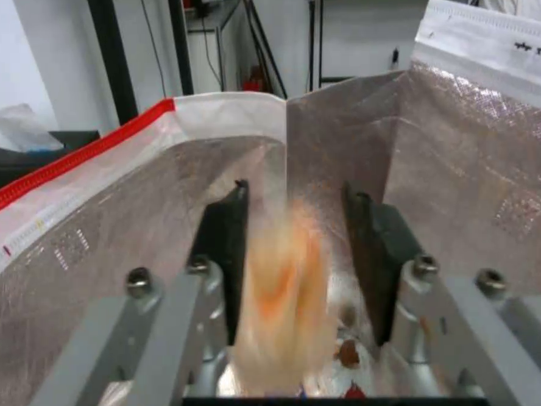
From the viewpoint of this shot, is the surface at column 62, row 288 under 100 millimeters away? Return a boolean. false
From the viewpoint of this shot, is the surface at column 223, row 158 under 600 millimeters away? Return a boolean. true
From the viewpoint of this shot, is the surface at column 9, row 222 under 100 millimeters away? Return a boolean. false
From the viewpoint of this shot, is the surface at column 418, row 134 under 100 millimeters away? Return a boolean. false
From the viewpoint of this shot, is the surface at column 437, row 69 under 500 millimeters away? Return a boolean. true
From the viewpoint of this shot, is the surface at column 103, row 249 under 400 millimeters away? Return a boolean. true
